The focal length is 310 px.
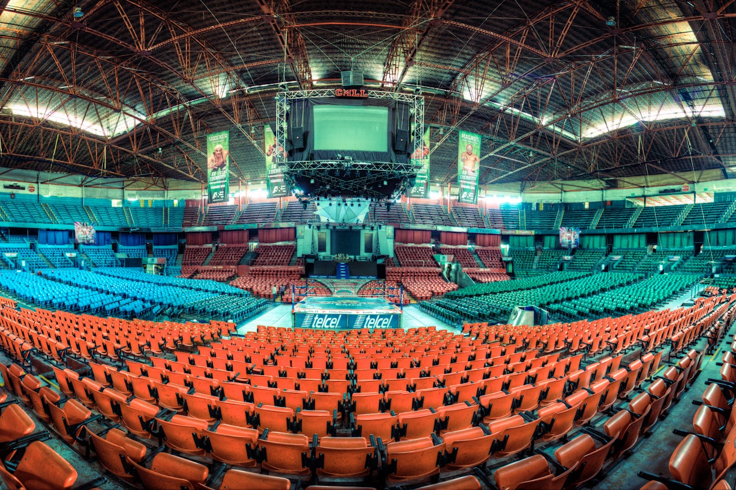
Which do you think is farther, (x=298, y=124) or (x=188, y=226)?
(x=188, y=226)

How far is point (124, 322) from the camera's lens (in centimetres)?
1145

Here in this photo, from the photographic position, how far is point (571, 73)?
2044 cm

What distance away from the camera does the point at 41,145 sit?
27391mm

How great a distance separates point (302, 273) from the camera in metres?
30.9

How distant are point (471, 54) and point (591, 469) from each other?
23231 mm

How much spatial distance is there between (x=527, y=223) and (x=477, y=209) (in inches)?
279

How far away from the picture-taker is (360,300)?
725 inches

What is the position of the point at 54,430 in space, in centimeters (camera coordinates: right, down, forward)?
(-423, 251, 413)

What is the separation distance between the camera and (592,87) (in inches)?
860

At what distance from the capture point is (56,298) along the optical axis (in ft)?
53.5

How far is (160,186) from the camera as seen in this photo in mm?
42875

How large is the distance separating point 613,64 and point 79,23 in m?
29.9

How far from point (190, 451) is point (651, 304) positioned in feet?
72.4

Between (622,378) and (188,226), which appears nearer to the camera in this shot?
(622,378)

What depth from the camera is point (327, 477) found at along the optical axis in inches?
138

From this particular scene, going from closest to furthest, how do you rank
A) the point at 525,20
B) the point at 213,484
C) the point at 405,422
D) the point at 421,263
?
the point at 213,484 < the point at 405,422 < the point at 525,20 < the point at 421,263

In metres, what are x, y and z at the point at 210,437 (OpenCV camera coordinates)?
(-1.78, 2.18, 3.45)

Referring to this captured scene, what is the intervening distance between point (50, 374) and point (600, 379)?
10.9 metres

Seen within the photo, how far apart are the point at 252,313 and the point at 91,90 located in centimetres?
1907

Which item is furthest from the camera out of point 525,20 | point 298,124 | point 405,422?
point 525,20

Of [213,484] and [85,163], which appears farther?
[85,163]

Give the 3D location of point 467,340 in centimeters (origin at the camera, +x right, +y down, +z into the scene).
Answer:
(329, 316, 1013)
